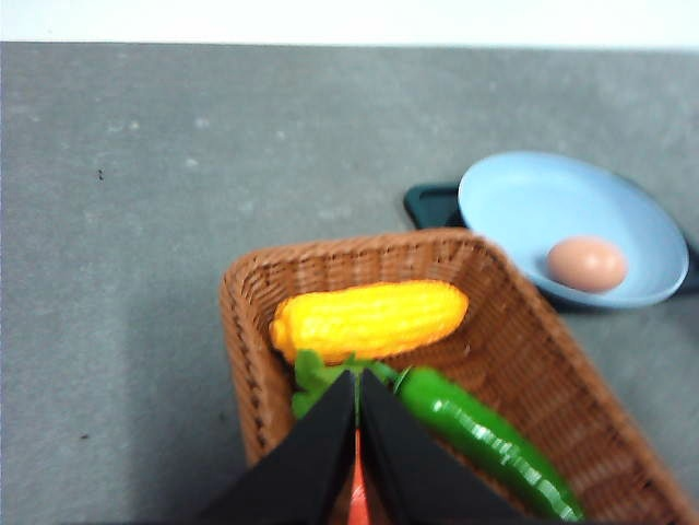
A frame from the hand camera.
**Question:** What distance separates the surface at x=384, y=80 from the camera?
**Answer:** approx. 67.0 cm

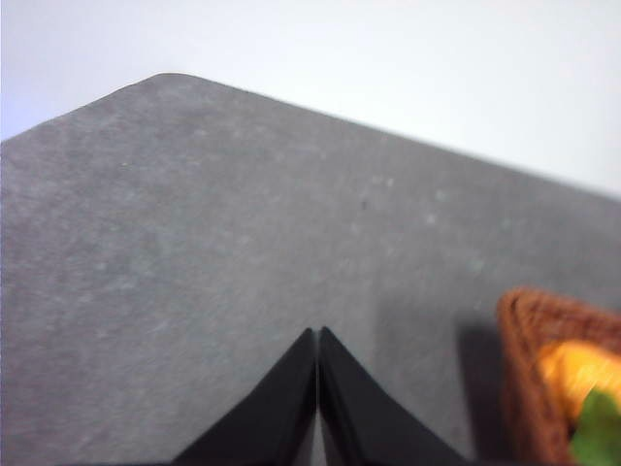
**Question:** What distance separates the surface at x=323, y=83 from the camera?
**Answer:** approx. 71.1 cm

